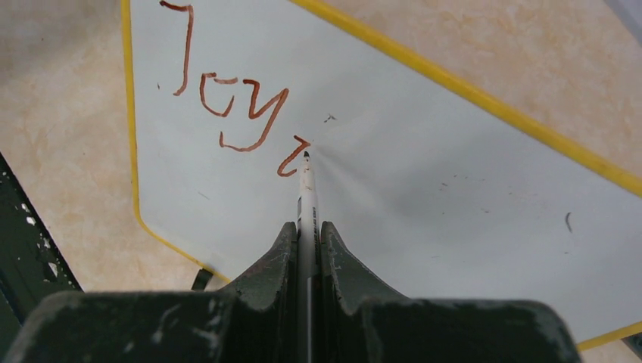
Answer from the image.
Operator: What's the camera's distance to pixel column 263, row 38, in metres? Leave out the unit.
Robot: 0.169
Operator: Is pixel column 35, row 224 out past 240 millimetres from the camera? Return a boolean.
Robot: True
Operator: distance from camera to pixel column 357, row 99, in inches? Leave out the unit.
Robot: 6.9
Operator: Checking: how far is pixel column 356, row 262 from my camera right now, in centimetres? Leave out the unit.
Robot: 9.6
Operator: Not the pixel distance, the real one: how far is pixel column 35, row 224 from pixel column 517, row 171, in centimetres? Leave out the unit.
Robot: 46.9
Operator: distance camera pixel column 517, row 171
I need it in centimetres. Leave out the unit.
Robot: 16.5
